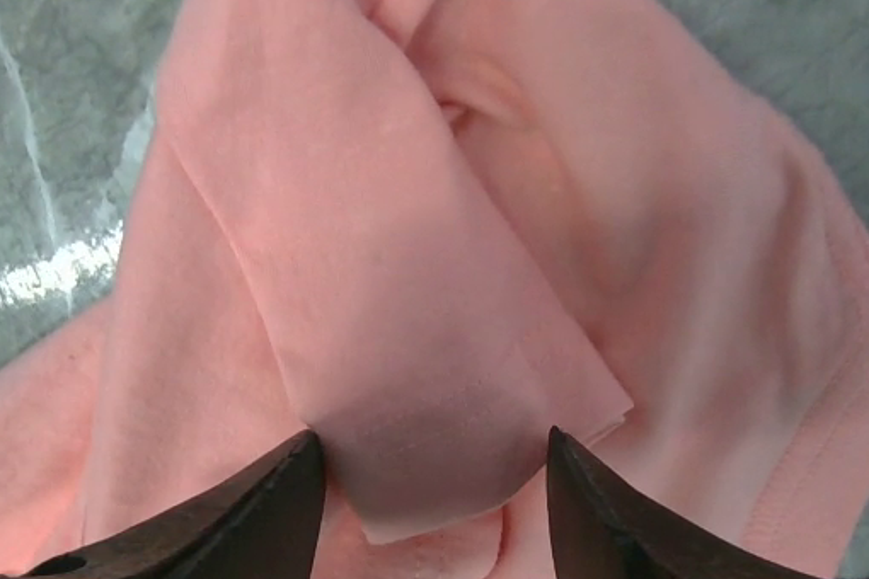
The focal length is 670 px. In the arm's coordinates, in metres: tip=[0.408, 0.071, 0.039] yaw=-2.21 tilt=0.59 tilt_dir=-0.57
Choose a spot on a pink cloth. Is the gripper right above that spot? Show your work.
Pink cloth: at (460, 208)
Going straight down, the gripper lands at: (434, 440)
Error right in the picture ≈ 0.005 m
Error up in the picture ≈ 0.051 m
Picture right, in the arm's axes = (cos(yaw), sin(yaw)) = (cos(-2.21), sin(-2.21)) = (-0.597, -0.803)
Picture up, in the arm's axes = (-sin(yaw), cos(yaw)) = (0.803, -0.597)
Move = error right * picture right + error up * picture up = 0.005 * (-0.597, -0.803) + 0.051 * (0.803, -0.597) = (0.038, -0.034) m
Goal = tip + move = (0.408, 0.071) + (0.038, -0.034) = (0.446, 0.037) m
Length of the move = sqrt(0.038^2 + (-0.034)^2) = 0.051 m
Lined up (within 0.02 m)? 0.051 >= 0.02, so no
